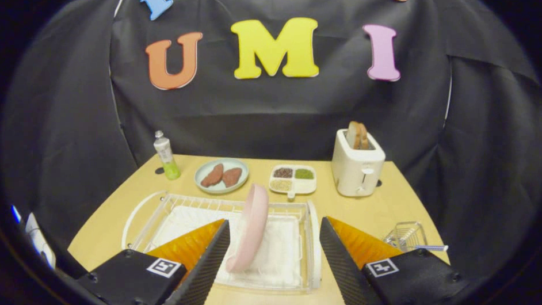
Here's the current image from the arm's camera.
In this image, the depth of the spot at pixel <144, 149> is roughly 91.0 centimetres.
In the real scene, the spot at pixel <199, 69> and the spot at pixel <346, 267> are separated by 86.5 centimetres, point to point.
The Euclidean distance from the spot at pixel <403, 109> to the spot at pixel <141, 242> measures 115.4 centimetres.
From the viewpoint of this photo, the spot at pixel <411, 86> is 63.0 centimetres away.
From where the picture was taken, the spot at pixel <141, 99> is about 75.6 centimetres away.
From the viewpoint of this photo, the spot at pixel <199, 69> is 69.3 centimetres away.
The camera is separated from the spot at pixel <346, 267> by 7.3 centimetres.
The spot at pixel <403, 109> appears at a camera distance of 69.2 centimetres.
